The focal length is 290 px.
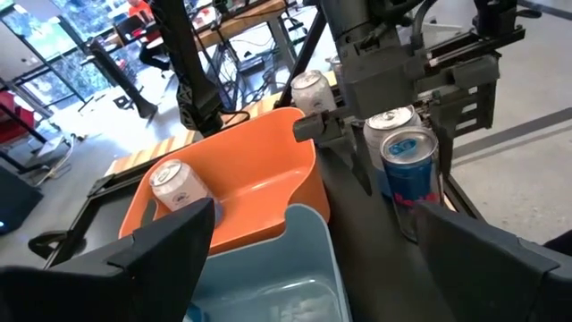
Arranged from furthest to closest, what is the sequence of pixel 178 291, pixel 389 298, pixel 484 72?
1. pixel 389 298
2. pixel 484 72
3. pixel 178 291

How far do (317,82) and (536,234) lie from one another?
42.71 inches

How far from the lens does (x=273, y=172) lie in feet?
1.68

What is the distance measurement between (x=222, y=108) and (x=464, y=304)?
0.60 metres

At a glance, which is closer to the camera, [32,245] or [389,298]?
[389,298]

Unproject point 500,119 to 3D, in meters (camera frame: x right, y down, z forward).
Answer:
(1.096, -0.230, 1.482)

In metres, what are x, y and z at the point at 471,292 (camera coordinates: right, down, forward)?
(0.049, 0.035, 0.077)

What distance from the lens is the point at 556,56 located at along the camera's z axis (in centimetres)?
168.7

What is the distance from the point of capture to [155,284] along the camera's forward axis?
0.07 meters

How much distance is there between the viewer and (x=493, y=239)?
7.2 cm

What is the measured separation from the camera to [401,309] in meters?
0.30

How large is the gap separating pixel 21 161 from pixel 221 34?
146.73 inches

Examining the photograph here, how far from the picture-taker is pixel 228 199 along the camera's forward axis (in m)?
0.53

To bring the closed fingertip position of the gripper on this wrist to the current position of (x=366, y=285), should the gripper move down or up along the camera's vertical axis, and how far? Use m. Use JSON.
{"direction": "down", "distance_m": 0.121}

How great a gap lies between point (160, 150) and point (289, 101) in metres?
0.43

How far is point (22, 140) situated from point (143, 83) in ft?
5.82

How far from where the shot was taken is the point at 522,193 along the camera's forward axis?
1.16m

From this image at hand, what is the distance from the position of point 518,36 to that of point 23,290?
75.0cm

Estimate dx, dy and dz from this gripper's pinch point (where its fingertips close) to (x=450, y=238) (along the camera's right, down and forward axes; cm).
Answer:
(3.8, 0.3, -2.5)

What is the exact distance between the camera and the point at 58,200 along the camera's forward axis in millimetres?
2977

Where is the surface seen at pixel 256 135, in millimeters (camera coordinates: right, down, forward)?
(-52, -46, 471)

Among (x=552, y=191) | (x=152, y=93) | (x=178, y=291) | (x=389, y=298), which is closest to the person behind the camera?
(x=178, y=291)

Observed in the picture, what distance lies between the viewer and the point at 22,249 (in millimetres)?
2533

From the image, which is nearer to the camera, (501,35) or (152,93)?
(501,35)

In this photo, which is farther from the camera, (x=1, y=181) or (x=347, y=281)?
(x=1, y=181)

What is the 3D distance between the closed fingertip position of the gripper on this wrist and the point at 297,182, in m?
0.38

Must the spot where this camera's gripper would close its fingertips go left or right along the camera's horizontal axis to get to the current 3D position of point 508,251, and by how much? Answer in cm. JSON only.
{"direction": "right", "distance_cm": 4.1}
